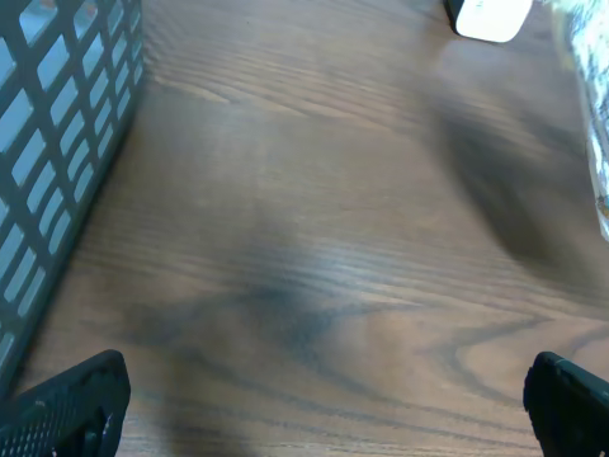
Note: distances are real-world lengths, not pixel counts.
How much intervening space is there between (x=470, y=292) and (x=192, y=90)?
0.300 m

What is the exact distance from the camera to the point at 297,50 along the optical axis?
441mm

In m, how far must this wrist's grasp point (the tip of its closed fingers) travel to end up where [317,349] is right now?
0.193

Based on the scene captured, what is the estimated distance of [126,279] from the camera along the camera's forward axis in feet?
0.922

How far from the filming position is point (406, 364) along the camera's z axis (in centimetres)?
28.7

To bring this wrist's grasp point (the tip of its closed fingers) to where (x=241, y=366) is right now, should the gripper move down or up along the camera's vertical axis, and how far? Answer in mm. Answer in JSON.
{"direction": "down", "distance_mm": 55}

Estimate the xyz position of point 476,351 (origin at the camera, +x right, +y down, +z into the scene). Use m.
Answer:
(0.130, 0.092, 0.303)

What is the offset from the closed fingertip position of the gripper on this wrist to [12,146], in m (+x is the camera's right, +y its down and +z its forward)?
(-0.121, -0.067, 0.074)

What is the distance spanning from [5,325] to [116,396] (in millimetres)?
150

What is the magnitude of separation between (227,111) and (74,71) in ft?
0.583

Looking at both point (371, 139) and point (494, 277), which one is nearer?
point (494, 277)

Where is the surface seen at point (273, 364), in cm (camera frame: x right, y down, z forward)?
(-2.0, 8.9, 27.1)

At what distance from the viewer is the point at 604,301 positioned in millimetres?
349

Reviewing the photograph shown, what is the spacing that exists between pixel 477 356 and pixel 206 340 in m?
0.197

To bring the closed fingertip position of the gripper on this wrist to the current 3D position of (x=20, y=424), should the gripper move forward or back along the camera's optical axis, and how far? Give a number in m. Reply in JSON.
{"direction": "back", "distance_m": 0.030}

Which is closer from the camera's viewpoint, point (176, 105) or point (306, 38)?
point (176, 105)

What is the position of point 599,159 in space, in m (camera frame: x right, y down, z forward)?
(0.170, -0.040, 0.228)

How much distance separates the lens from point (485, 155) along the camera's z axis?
1.362ft

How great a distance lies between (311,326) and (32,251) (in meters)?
0.171

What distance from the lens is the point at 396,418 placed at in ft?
0.881

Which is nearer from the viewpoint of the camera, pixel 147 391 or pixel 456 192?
pixel 147 391

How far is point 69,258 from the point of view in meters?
0.280

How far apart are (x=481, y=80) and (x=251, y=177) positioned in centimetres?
32.0

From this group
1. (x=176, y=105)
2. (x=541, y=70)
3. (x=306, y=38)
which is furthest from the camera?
(x=541, y=70)

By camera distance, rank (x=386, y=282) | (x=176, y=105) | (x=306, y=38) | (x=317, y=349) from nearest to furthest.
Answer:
(x=317, y=349)
(x=386, y=282)
(x=176, y=105)
(x=306, y=38)

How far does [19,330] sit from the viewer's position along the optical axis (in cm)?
21.8

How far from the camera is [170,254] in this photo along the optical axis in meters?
0.296
